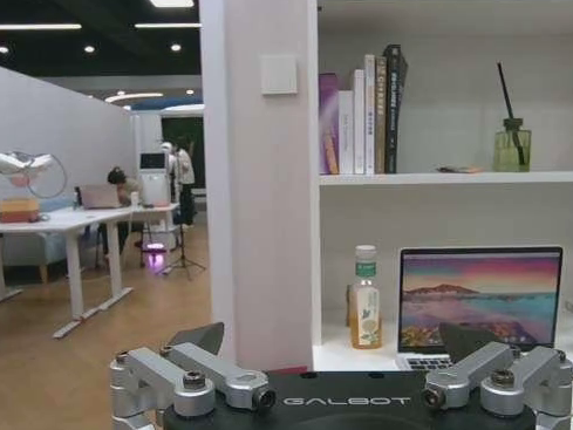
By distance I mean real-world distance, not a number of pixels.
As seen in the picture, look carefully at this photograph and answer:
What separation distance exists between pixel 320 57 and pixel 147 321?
2713mm

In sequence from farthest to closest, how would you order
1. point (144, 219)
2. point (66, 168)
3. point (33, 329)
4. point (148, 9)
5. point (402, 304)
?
point (148, 9), point (66, 168), point (144, 219), point (33, 329), point (402, 304)

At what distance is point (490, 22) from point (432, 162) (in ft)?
1.08

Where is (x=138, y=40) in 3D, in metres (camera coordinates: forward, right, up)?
(6.283, -1.959, 2.326)

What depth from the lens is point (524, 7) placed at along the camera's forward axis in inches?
34.96

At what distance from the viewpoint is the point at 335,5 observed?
894 mm

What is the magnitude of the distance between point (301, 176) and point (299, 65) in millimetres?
265

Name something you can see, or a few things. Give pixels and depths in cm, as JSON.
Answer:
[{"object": "laptop", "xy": [479, 295], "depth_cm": 82.8}]

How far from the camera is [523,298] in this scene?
2.710 ft

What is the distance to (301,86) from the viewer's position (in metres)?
1.11

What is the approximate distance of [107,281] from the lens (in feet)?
14.25

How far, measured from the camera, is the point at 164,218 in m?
5.12

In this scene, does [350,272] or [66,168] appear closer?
[350,272]

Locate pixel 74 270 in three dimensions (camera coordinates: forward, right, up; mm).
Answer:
(3213, -1447, -379)

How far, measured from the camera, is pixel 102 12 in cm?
616.3

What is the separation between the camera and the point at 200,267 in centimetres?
486.5

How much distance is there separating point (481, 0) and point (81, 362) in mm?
2668

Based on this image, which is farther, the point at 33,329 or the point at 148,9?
the point at 148,9
